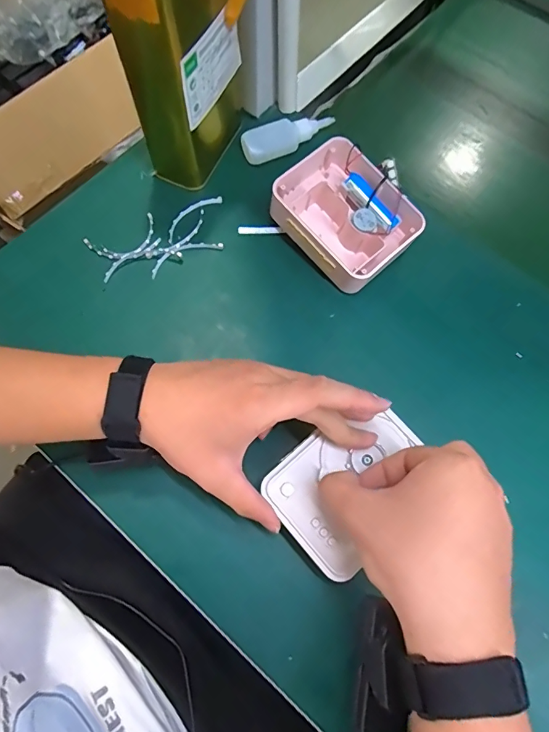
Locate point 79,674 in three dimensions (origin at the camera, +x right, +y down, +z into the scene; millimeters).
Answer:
(-163, 257, 366)

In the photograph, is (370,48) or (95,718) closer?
(95,718)

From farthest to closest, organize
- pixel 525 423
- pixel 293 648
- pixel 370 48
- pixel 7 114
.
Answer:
pixel 7 114, pixel 370 48, pixel 525 423, pixel 293 648

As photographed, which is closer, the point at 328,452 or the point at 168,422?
the point at 168,422

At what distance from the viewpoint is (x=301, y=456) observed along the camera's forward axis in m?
0.35

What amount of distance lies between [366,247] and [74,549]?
49.2cm

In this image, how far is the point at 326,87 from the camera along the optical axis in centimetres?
63.6

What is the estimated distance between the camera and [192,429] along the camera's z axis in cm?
30.2

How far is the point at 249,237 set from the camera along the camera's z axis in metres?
0.46

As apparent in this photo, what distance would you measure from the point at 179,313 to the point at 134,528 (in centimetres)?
20.8

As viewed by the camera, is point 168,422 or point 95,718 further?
point 95,718

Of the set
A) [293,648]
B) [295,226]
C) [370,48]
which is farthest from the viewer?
[370,48]

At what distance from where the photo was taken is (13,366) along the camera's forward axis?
0.32 m

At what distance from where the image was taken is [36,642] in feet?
1.16

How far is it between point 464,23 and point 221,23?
18.17 inches

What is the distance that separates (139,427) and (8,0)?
4.203 ft

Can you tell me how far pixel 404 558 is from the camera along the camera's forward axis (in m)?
0.25

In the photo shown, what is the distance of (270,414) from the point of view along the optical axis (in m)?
0.29

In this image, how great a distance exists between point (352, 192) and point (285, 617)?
0.39m

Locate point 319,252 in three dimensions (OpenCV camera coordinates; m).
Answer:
(0.043, -0.108, 0.418)

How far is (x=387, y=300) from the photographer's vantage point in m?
0.50

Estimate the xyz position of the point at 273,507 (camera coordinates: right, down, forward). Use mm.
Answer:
(-1, 109, 340)

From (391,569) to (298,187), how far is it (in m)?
0.36
